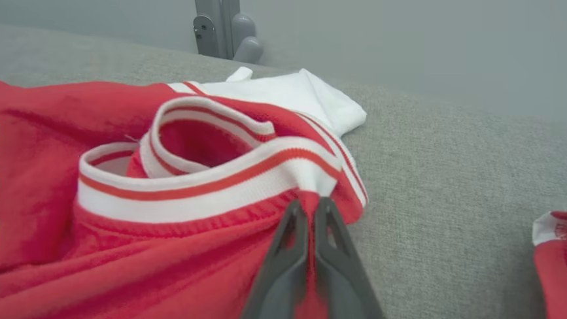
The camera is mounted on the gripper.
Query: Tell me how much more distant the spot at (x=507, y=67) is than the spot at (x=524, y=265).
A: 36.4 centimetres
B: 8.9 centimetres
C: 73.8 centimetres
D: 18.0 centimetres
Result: A
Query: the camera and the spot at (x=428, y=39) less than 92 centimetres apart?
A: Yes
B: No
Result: A
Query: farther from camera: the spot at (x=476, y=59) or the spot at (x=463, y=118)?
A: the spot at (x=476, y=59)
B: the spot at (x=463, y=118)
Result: A
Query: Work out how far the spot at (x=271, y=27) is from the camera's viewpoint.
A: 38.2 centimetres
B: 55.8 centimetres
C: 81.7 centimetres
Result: B
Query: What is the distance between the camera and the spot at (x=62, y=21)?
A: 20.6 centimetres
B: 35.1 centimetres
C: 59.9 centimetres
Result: C
